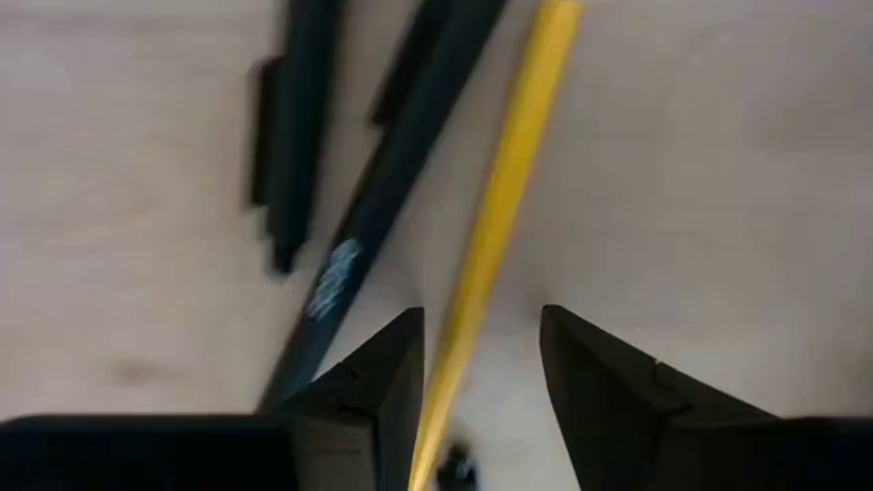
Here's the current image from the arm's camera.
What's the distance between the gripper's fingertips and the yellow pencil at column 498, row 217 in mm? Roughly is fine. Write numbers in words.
Twenty-eight millimetres
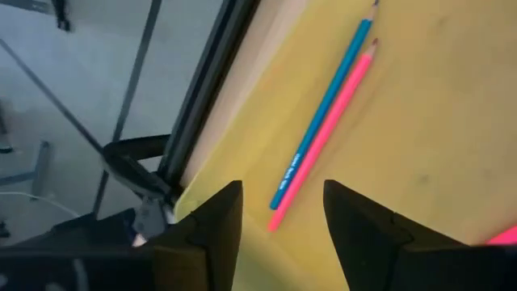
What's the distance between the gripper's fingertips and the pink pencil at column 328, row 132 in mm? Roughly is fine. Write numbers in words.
One hundred five millimetres
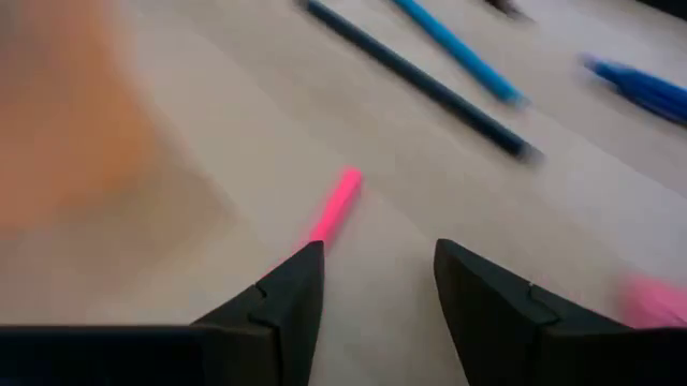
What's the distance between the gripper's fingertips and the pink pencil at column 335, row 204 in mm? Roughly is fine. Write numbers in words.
Thirty-one millimetres
